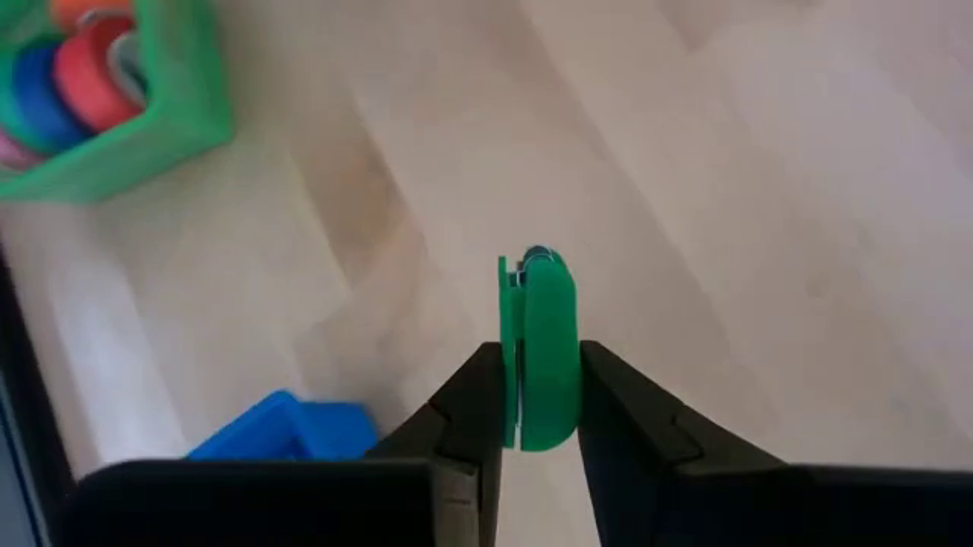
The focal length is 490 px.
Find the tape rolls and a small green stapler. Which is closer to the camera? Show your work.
Tape rolls: pixel (75, 84), depth ≈ 23.1 cm
Small green stapler: pixel (537, 342), depth ≈ 10.0 cm
Compare the depths: 10.0 < 23.1
Closer: small green stapler
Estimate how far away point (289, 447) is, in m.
0.225
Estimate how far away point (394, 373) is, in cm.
23.7
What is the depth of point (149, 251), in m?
0.295
